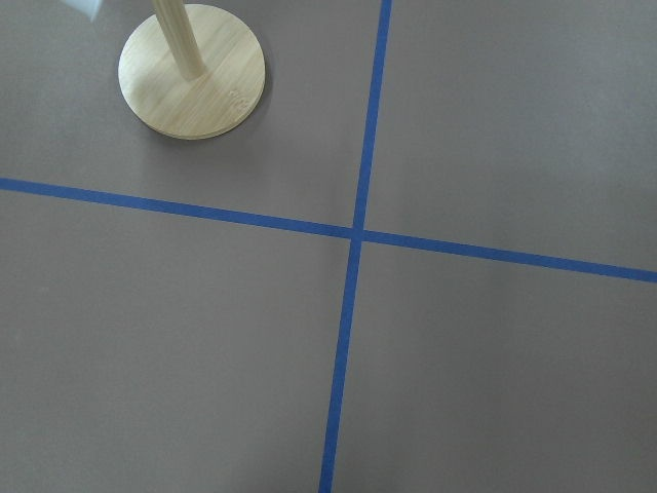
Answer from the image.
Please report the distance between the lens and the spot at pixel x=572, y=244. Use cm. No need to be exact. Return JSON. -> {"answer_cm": 43}
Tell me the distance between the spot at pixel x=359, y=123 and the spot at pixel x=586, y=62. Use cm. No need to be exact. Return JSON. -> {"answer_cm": 23}
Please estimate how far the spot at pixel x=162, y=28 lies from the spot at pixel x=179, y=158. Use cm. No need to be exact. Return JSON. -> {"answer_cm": 11}
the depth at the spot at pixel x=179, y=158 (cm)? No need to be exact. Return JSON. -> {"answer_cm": 42}
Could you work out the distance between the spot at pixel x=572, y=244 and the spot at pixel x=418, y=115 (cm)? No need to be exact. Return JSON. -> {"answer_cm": 18}
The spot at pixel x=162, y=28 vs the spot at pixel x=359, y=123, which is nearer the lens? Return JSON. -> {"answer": "spot at pixel x=162, y=28"}
